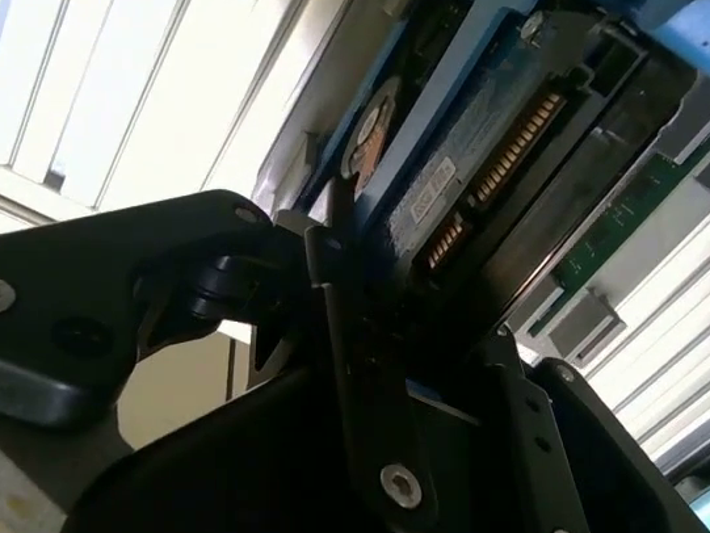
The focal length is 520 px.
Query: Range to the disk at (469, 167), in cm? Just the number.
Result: 10
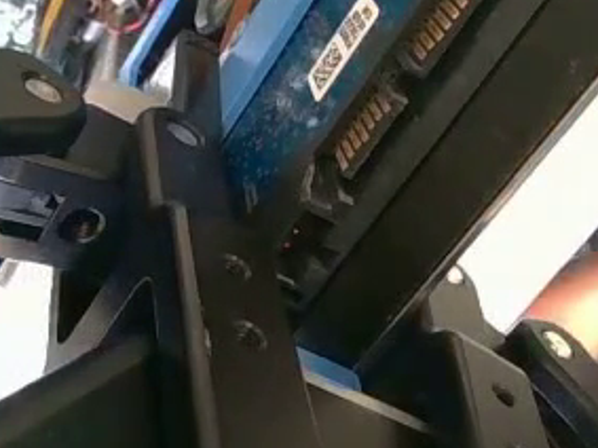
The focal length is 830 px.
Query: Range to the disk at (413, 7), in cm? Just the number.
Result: 10
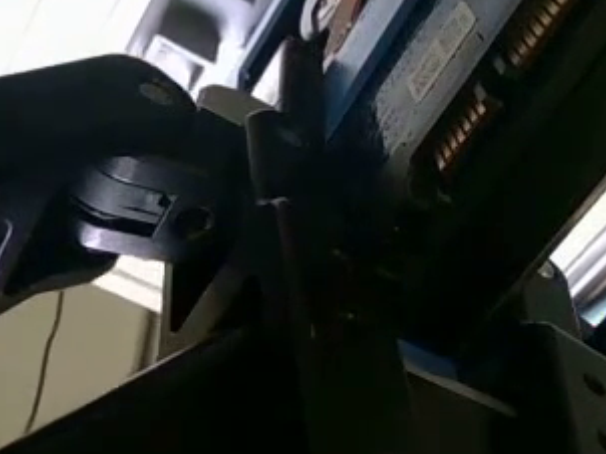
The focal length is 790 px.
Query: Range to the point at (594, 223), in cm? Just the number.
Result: 58
